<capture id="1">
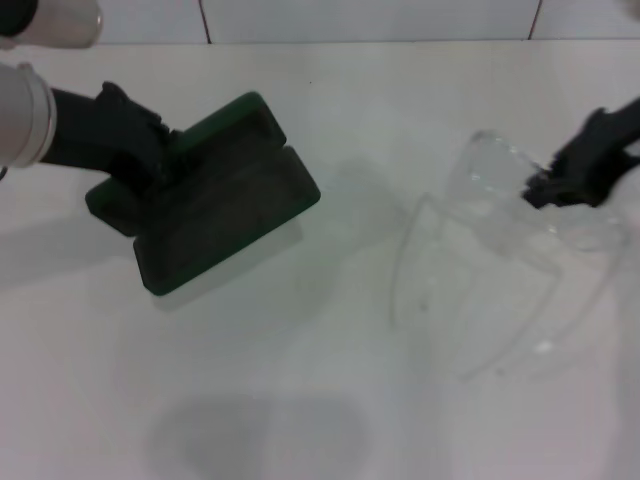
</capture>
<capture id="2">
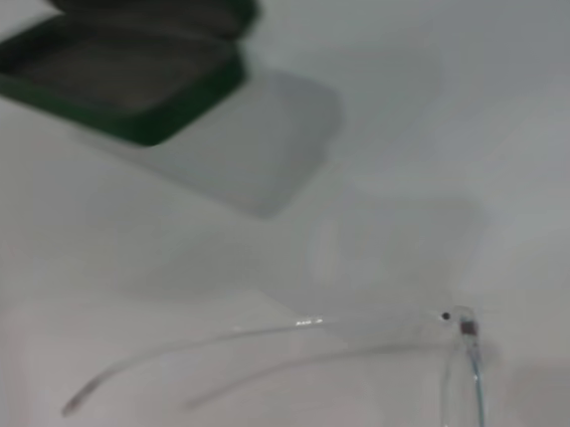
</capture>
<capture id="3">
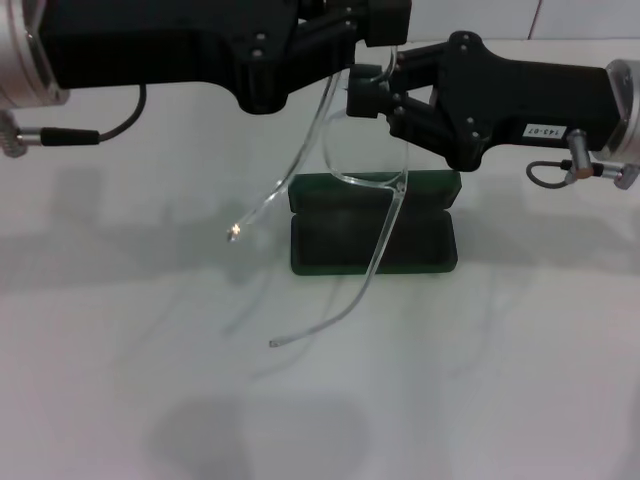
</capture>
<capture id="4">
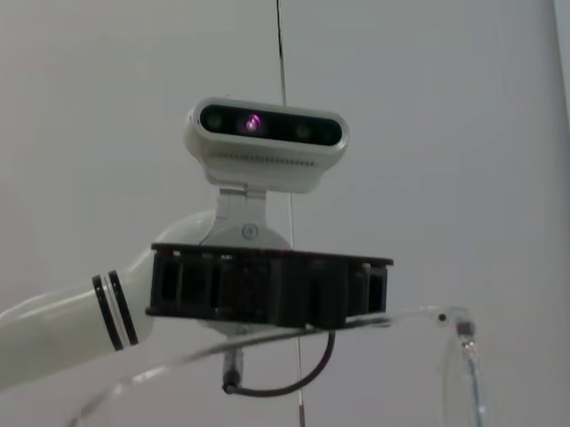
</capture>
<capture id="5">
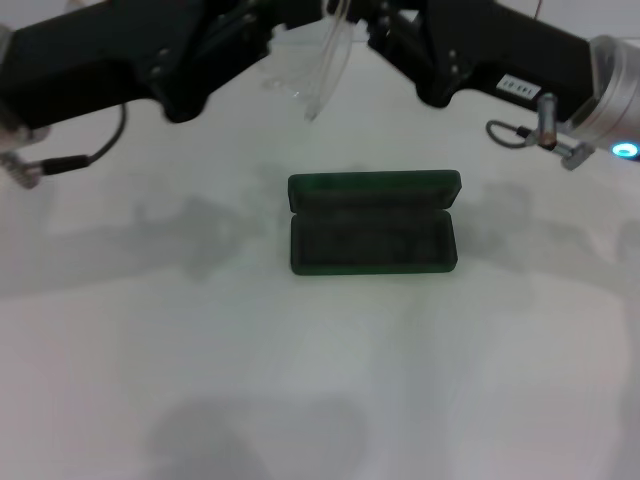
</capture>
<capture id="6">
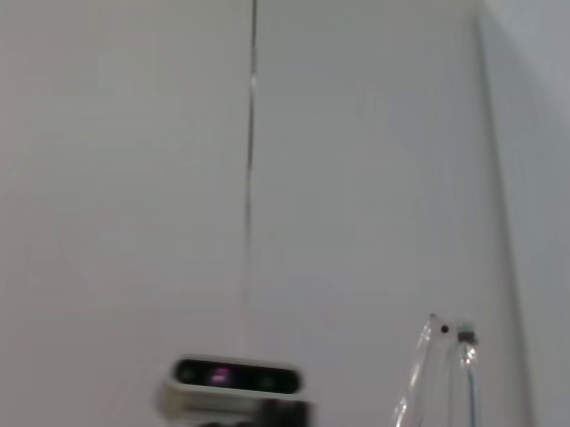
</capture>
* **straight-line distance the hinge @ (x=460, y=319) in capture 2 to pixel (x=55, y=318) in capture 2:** 9.1 inches
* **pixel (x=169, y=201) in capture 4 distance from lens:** 30.6 inches
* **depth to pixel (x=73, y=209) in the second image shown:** 15.6 inches
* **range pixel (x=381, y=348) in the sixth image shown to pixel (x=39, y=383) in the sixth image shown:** 15.6 inches
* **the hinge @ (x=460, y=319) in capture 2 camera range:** 13.1 inches
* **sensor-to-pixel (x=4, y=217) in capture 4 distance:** 30.4 inches
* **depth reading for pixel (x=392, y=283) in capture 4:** 30.6 inches
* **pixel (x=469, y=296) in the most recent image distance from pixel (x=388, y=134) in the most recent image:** 9.8 inches
